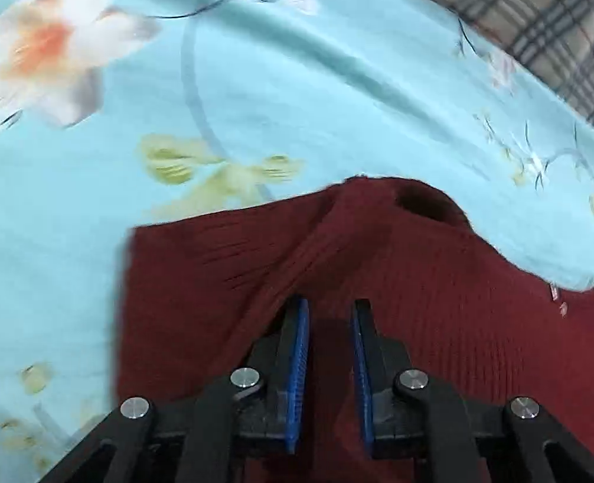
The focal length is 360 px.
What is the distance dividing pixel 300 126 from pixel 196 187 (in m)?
0.06

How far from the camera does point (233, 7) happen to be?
170mm

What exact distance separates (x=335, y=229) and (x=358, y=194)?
2.4 cm

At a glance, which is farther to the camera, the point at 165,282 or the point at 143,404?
the point at 165,282

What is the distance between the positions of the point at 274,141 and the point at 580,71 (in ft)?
1.10

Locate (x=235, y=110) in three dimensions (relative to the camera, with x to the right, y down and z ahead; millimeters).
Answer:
(-29, -59, 159)

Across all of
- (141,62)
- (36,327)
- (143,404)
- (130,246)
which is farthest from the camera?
(141,62)

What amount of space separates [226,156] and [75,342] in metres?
0.10

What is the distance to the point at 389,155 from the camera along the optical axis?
18.4 centimetres

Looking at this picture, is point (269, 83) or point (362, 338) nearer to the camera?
point (362, 338)

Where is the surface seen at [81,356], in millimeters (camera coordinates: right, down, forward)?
(-70, 38, 100)

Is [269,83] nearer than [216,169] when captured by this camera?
No

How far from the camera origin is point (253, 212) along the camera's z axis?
0.14m

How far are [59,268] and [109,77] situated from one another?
0.09 metres

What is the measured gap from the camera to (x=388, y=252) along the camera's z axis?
14.6 centimetres

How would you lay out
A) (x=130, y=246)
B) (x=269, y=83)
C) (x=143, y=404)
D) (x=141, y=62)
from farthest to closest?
(x=269, y=83), (x=141, y=62), (x=130, y=246), (x=143, y=404)

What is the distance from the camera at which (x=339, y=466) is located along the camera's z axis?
106 millimetres

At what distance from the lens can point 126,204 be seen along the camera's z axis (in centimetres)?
12.7

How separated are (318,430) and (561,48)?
370mm

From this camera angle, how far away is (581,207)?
0.26 metres

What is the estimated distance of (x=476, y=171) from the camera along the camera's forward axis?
209 millimetres

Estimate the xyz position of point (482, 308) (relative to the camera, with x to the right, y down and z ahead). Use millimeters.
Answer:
(84, 32, 149)

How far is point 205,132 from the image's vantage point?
5.95 inches
